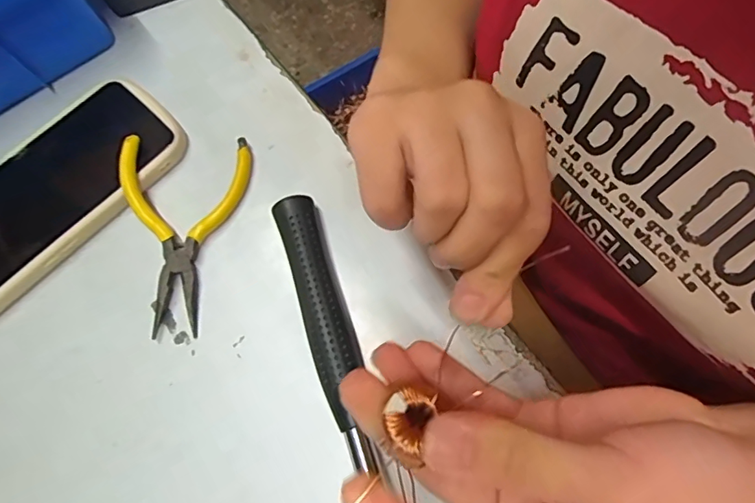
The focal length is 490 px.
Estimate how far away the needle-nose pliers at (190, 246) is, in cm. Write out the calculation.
Opposite edges: (243, 139), (152, 338)
Actual size across the line of sight ~ 12.8 cm
Size in pixels = sqrt((243 - 152)**2 + (338 - 139)**2) = 219 px
Distance from the camera = focal length * actual size / size in pixels = 490 * 12.8 / 219 = 28.6 cm
